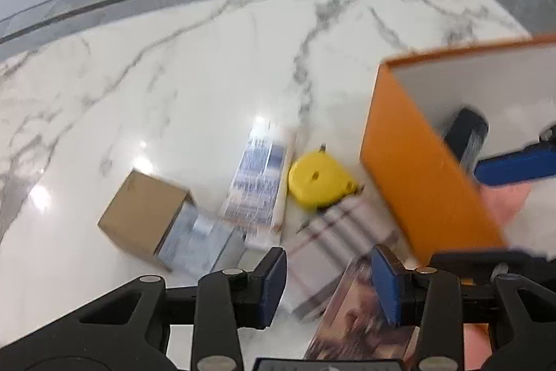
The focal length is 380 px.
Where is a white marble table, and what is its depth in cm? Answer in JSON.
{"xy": [150, 71], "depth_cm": 40.6}
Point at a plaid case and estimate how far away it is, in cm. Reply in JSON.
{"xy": [337, 243], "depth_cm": 28.0}
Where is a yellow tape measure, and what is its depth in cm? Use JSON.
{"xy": [320, 180], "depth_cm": 31.4}
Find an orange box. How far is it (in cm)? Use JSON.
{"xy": [421, 177], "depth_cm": 25.6}
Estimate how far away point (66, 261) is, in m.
0.266
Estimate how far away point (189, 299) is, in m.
0.091
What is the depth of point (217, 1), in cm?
50.2
